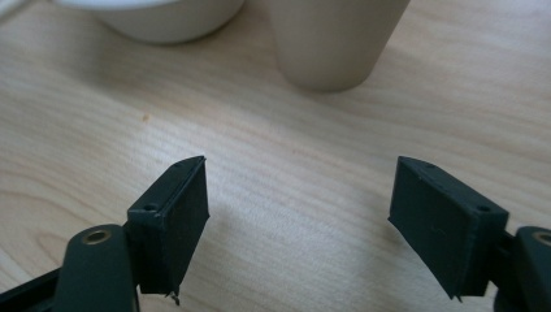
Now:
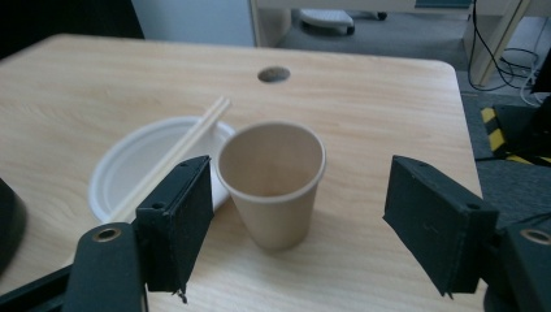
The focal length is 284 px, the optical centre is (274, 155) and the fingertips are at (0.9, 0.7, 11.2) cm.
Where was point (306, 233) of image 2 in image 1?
[367, 75]
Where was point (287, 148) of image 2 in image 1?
out of view
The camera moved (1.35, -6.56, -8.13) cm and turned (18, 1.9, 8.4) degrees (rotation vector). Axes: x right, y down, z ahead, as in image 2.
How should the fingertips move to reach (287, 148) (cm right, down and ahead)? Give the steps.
In image 1: out of view, so can't triangulate
Depth ≈ 22.1 cm
Right of the camera = (x - centre x) × depth / focal length = (287 - 274) × 22.1 / 284 = 1.0 cm
Down from the camera = (y - centre y) × depth / focal length = (148 - 155) × 22.1 / 284 = -0.5 cm
Offset = (right, down, depth) - fingertips = (1.0, -0.5, 22.1) - (0.9, 0.7, 11.2) = (0.1, -1.2, 10.9) cm
Is that point where the fingertips would close? no
